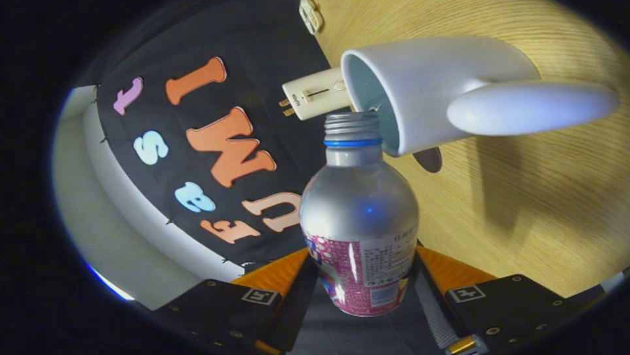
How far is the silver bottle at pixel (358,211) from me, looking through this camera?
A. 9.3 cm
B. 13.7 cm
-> A. 9.3 cm
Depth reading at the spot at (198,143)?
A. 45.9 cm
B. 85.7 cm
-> B. 85.7 cm
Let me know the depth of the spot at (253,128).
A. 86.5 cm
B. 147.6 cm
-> A. 86.5 cm
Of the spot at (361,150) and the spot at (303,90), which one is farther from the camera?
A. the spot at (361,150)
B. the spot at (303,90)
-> B. the spot at (303,90)
